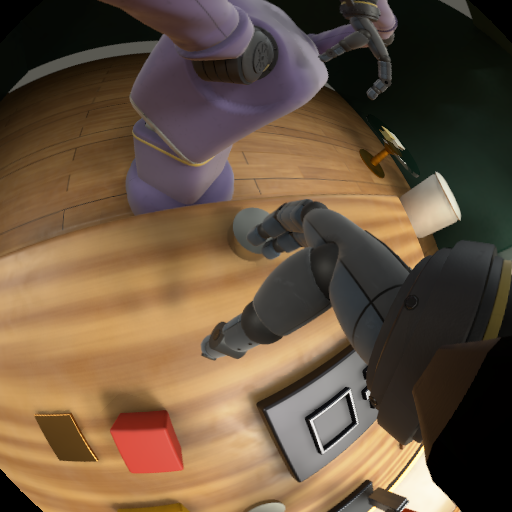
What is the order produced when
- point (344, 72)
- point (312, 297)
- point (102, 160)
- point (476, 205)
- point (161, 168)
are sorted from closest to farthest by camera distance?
point (312, 297)
point (161, 168)
point (102, 160)
point (476, 205)
point (344, 72)

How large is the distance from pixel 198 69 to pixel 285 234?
29.1 cm

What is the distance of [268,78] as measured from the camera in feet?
0.868

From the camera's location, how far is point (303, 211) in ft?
0.374

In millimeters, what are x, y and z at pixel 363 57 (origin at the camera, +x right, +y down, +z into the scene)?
(2247, -4149, 2248)

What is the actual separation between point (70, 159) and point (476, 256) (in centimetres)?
160.1

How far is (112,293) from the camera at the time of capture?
0.153 m

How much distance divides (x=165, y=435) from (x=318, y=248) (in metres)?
0.170

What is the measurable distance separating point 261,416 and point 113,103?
2.092 metres

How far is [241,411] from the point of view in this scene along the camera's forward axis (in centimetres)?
15.9

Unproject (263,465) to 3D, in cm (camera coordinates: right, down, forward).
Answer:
(0.9, 24.0, 13.9)

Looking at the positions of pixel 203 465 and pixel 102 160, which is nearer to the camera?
pixel 203 465

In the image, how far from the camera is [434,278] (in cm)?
3.4

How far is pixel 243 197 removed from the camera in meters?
1.170

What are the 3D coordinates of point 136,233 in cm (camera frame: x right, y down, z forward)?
(-12.3, -2.3, 18.0)

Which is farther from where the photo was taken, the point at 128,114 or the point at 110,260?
the point at 128,114

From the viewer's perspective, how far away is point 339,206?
1.033ft

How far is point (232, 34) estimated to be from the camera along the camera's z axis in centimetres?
13.1

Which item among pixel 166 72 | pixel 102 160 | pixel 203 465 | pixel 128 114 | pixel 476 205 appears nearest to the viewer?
pixel 203 465

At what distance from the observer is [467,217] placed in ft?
6.035

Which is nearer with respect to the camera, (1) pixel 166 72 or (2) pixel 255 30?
(2) pixel 255 30

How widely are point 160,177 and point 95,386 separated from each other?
752mm

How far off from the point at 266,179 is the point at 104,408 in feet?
4.506
